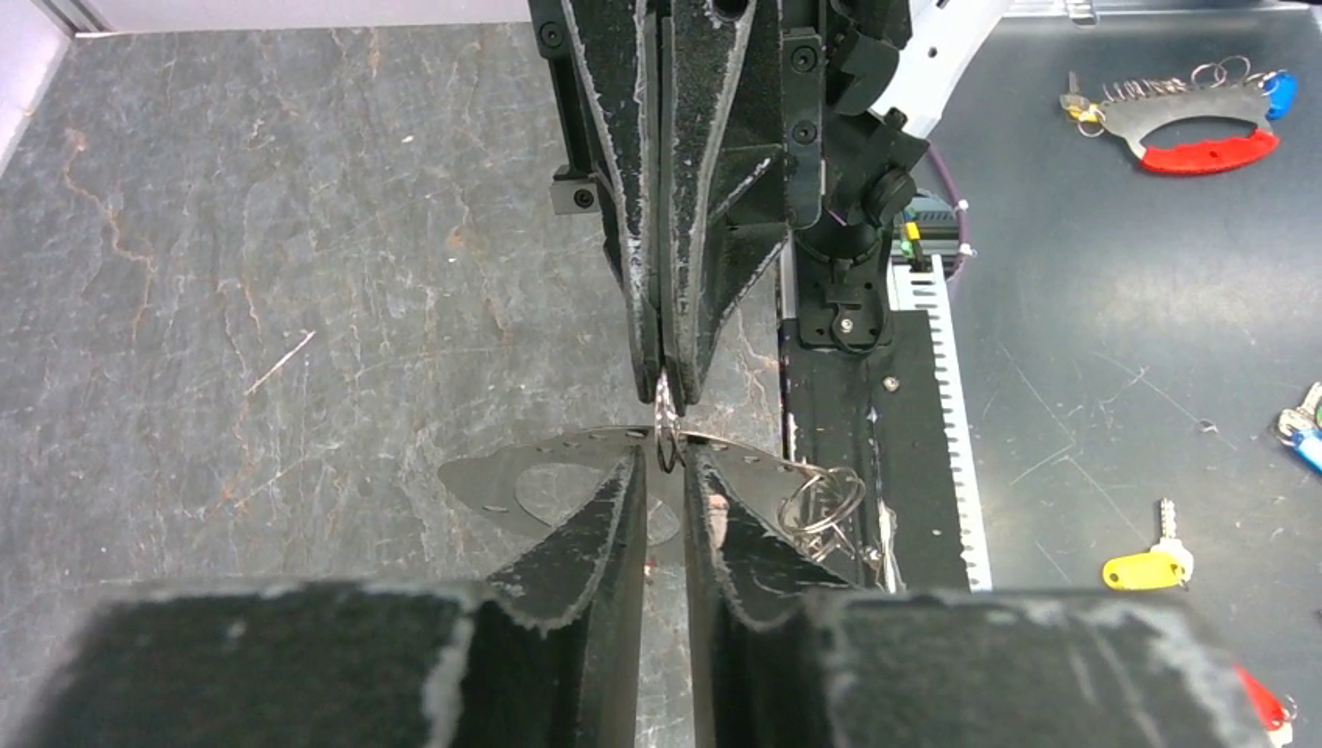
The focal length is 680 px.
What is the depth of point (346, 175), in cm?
59.9
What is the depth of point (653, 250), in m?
0.132
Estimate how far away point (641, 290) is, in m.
0.131
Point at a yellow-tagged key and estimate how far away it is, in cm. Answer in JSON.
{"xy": [1149, 569], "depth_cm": 43.4}
